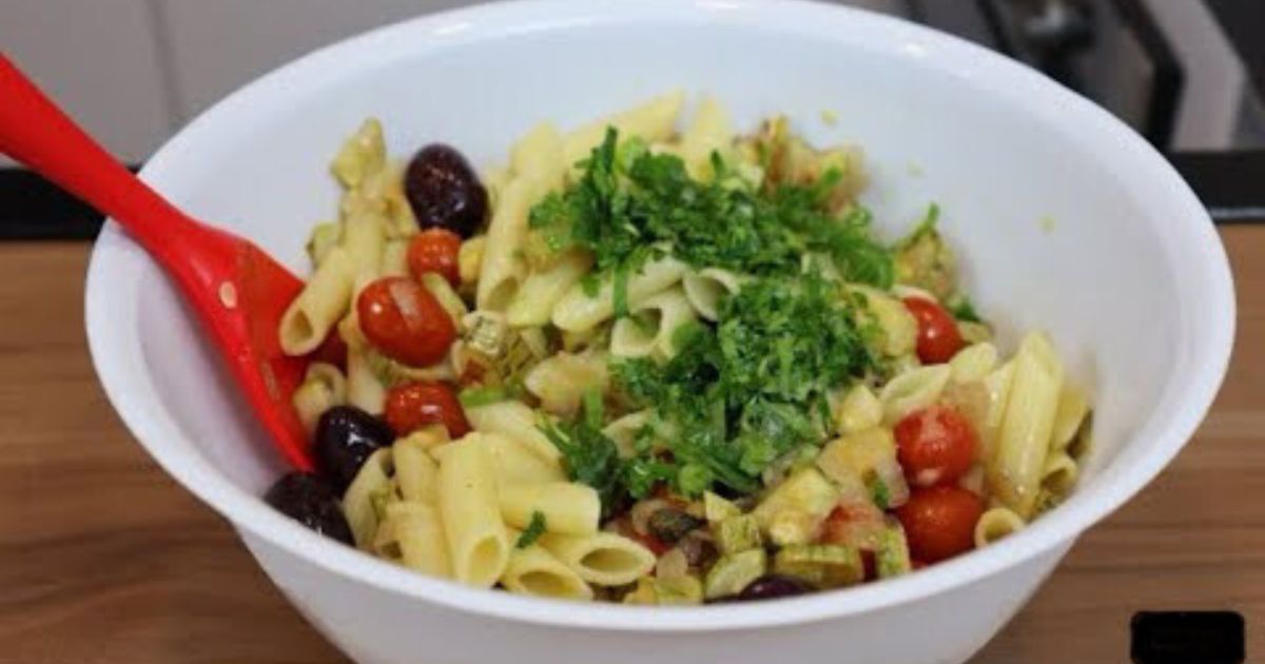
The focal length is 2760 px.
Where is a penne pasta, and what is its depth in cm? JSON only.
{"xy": [1026, 425], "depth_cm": 66.8}
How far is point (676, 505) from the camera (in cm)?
65.6
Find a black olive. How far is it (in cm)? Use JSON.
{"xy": [444, 191], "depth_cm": 73.4}
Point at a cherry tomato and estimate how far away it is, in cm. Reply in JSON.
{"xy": [405, 321], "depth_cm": 69.5}
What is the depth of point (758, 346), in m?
0.673
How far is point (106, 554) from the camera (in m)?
0.701
